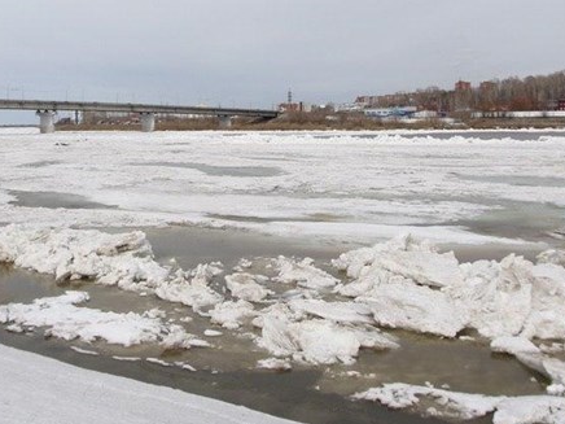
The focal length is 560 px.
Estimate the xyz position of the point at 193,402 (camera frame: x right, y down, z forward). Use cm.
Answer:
(-74, 151, 471)

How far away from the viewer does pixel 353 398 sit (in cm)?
546

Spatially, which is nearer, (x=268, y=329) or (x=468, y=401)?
(x=468, y=401)

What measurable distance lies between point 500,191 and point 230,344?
47.7ft

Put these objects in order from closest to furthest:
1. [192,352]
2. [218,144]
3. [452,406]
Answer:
[452,406], [192,352], [218,144]

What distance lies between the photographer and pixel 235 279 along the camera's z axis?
8.54 metres

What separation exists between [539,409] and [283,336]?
8.49 ft

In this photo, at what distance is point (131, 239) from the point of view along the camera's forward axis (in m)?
10.3

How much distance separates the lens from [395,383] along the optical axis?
19.0ft

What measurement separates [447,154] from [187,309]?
2856 centimetres

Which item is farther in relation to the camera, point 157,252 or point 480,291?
point 157,252

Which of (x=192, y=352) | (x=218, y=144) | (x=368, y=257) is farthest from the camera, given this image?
(x=218, y=144)

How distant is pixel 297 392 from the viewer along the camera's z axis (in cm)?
554

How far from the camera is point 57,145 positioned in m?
45.7

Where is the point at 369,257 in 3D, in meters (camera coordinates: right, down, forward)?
(1.34, 0.68, 9.28)

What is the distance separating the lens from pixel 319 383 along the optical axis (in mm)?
5771

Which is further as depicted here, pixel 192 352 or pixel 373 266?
pixel 373 266

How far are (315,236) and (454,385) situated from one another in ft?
20.9

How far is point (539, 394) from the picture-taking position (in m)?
5.69

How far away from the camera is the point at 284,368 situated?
6042 millimetres

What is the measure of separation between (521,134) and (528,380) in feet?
207

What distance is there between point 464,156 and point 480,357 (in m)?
27.8

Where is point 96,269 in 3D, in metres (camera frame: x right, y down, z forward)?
(-3.03, 0.91, 9.06)
